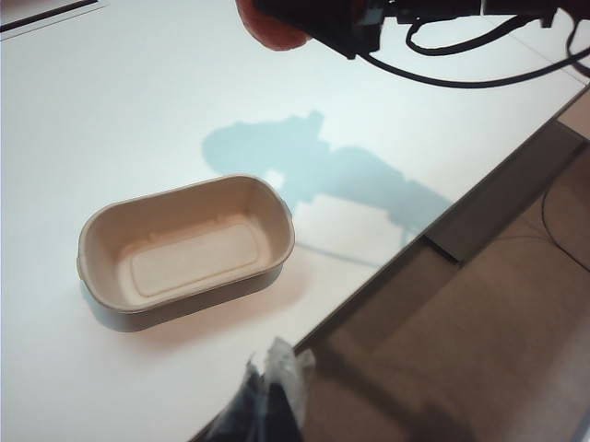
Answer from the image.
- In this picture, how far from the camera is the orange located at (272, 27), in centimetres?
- 32.1 centimetres.
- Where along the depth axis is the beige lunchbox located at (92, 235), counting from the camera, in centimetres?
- Maybe 38.2 centimetres.
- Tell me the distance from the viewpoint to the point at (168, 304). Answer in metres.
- Roughly 0.402 metres.
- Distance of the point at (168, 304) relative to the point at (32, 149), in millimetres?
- Looks like 246 millimetres.
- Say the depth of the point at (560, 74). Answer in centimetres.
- Maybe 68.2 centimetres.
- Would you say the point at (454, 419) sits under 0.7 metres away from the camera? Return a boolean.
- False
